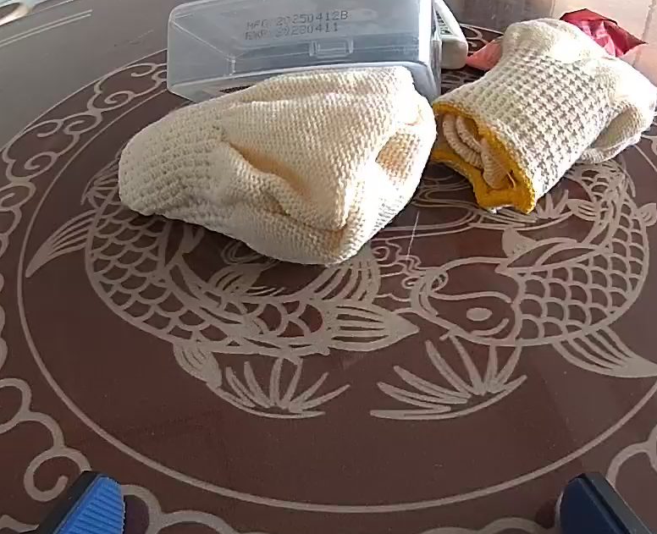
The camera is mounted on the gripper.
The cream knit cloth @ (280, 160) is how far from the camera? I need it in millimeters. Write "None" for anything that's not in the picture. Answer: 126 mm
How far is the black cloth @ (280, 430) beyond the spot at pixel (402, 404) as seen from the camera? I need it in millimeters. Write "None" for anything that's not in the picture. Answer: None
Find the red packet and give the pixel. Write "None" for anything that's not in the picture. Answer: (601, 29)
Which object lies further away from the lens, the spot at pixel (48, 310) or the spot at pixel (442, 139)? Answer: The spot at pixel (442, 139)
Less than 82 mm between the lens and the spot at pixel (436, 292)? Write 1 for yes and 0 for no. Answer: 0
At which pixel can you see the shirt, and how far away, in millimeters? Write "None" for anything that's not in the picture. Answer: None
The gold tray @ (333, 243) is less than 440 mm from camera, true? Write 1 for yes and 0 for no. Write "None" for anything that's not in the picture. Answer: None
